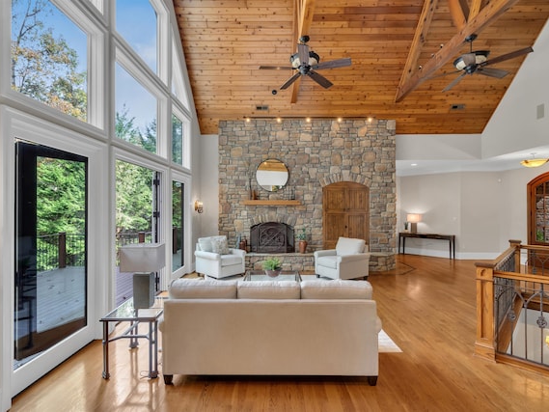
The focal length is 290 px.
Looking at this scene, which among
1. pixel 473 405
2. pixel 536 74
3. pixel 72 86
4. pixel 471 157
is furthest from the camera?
pixel 471 157

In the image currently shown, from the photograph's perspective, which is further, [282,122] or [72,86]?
[282,122]

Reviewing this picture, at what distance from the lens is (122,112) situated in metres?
4.24

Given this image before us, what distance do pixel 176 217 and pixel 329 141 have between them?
4.35m

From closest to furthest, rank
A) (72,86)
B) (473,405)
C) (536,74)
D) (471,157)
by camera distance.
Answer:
(473,405)
(72,86)
(536,74)
(471,157)

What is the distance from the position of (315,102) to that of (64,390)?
6.93 meters

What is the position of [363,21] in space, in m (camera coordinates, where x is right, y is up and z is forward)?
(1.76, 3.66, 5.74)

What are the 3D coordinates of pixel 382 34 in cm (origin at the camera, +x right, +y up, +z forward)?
(221, 353, 594)

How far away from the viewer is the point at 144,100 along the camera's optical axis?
492 cm

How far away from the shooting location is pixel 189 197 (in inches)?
279

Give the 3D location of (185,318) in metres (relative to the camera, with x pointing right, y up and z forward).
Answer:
(-0.80, -1.02, 2.59)

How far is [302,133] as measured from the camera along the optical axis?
25.3ft

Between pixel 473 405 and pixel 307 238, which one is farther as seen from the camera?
pixel 307 238

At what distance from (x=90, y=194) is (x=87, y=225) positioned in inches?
14.3

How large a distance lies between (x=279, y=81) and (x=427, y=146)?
440 centimetres

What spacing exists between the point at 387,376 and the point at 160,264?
2.46 m

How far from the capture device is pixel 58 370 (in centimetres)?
285

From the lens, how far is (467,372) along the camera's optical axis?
2.87m

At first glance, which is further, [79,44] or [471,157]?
[471,157]

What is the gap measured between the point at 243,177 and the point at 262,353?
5583 mm

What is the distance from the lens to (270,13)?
18.6ft

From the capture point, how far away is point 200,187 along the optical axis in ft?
26.0

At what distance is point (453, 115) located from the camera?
7.36m
